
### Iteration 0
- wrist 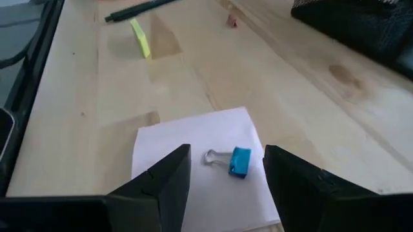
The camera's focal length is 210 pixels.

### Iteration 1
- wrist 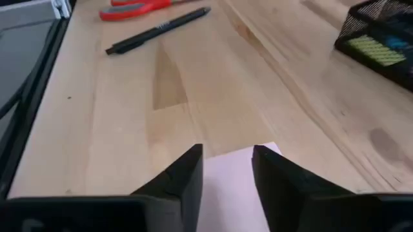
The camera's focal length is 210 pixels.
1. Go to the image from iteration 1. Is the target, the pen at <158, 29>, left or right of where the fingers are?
left
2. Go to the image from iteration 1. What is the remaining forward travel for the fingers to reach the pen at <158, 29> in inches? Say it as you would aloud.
seven inches
